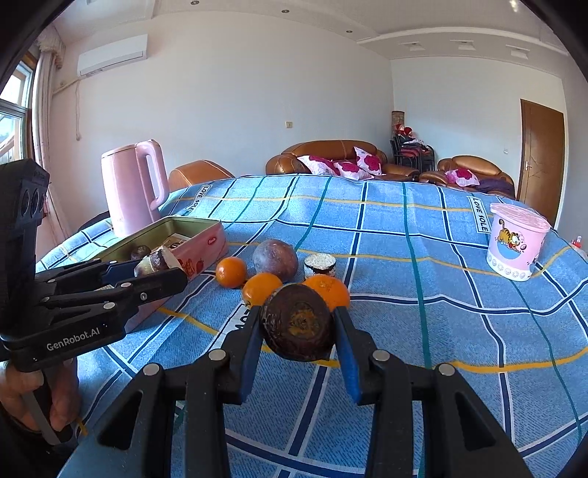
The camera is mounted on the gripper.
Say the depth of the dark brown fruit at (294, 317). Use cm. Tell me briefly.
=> Measured from the camera, the dark brown fruit at (294, 317) is 10.2 cm away.
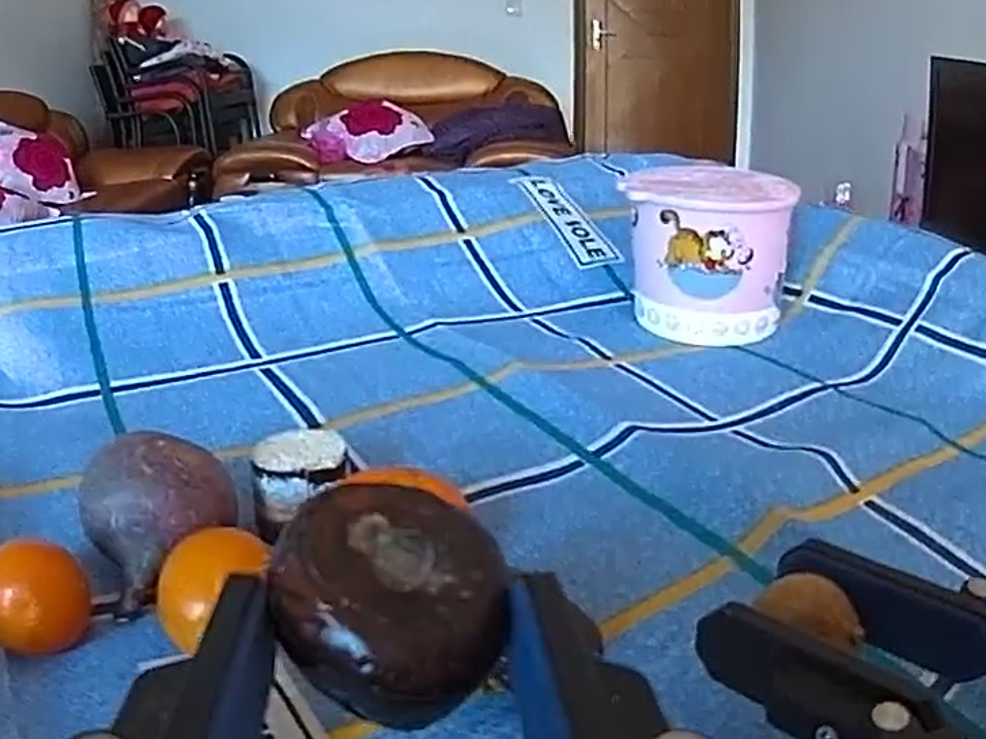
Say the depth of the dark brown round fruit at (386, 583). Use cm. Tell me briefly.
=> Measured from the camera, the dark brown round fruit at (386, 583) is 11.2 cm away.
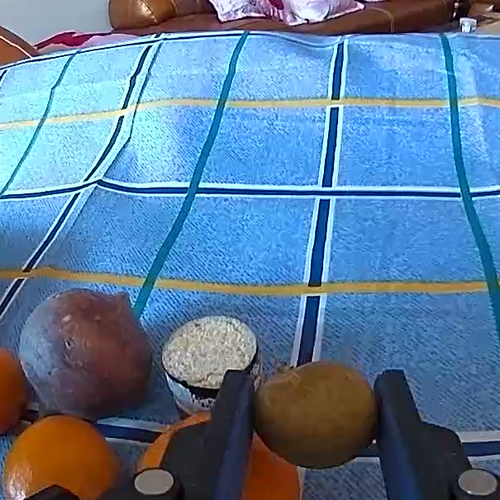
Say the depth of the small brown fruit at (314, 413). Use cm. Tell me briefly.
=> Measured from the camera, the small brown fruit at (314, 413) is 10.5 cm away.
